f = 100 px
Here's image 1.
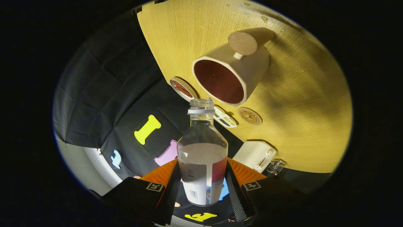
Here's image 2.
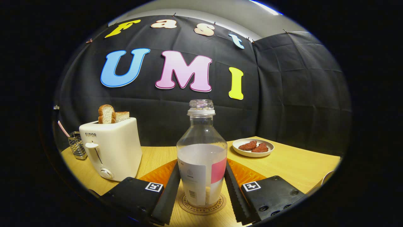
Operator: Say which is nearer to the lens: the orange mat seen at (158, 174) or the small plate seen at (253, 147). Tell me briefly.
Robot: Should be the orange mat.
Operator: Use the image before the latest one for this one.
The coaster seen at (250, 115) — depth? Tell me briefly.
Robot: Estimated at 30.6 centimeters.
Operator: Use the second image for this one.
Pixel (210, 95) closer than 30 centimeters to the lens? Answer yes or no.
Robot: no
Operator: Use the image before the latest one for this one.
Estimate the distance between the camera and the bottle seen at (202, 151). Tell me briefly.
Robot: The bottle seen at (202, 151) sits about 9.8 centimeters away.
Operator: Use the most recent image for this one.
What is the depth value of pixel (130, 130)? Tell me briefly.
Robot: Roughly 21.6 centimeters from the viewpoint.
